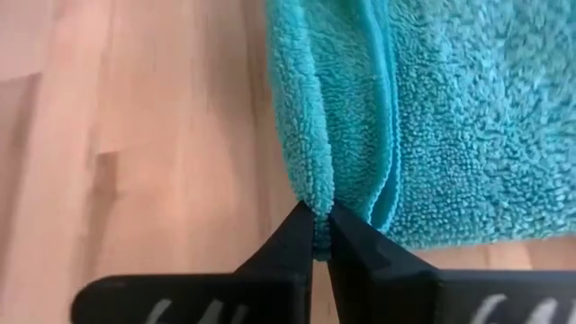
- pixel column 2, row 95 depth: 166mm
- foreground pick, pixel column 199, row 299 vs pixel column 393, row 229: pixel column 199, row 299
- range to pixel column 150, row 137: 139mm
